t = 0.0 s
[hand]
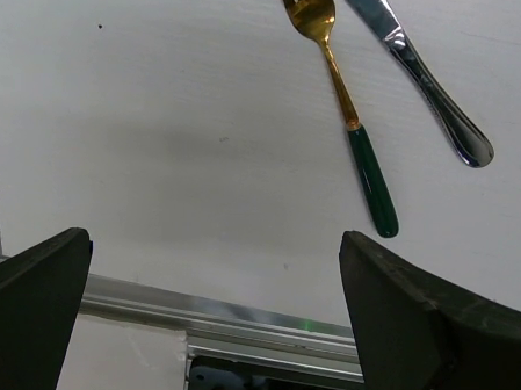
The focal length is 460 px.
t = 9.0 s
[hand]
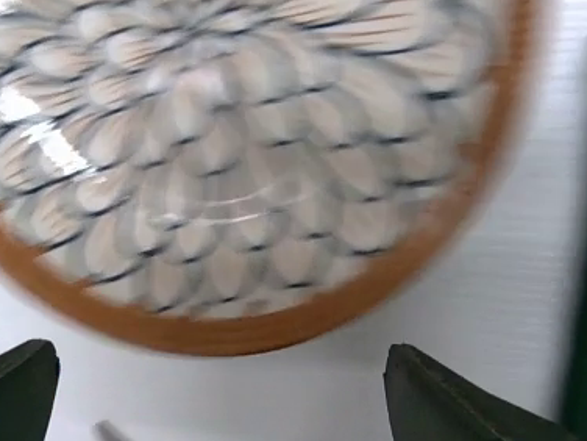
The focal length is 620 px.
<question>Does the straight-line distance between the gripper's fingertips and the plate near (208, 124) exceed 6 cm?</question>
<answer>yes</answer>
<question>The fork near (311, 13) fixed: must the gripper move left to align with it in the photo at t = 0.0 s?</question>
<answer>no</answer>
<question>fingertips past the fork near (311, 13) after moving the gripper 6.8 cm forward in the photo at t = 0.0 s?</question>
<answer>no</answer>
